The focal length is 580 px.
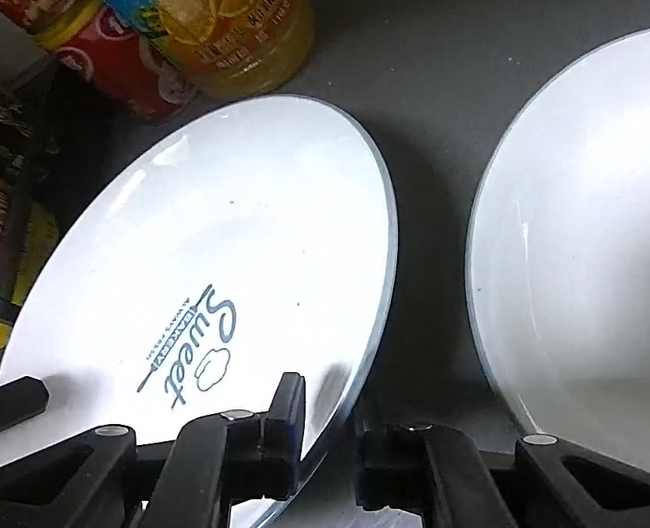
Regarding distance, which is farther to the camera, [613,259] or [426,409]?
[426,409]

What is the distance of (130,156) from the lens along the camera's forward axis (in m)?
0.340

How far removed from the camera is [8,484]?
0.071 meters

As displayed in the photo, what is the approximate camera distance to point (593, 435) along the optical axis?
156 mm

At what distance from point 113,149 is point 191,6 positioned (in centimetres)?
14.6

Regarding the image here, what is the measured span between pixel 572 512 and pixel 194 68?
10.43 inches

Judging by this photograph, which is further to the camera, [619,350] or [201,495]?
[619,350]

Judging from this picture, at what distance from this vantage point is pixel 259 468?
0.316ft

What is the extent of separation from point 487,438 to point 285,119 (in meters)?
0.130

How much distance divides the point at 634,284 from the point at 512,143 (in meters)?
0.062

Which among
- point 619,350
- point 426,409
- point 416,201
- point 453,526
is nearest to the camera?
point 453,526

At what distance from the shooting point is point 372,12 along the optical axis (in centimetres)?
28.2

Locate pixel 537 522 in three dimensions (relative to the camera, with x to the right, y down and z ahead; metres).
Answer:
(0.031, 0.037, 0.073)

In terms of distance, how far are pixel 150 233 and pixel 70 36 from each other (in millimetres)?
125

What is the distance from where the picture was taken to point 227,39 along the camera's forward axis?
25.5cm

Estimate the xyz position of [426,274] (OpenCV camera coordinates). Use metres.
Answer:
(0.039, 0.004, 0.216)

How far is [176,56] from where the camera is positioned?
0.871 ft

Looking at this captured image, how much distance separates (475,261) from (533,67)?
0.107 m

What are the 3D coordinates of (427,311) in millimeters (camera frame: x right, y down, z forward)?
(38, 18, 211)

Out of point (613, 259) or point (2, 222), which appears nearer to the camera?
point (613, 259)

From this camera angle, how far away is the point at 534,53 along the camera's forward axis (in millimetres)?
226

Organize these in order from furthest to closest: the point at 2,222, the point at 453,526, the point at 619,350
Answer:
the point at 2,222 → the point at 619,350 → the point at 453,526

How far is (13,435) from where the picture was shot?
20.1 centimetres
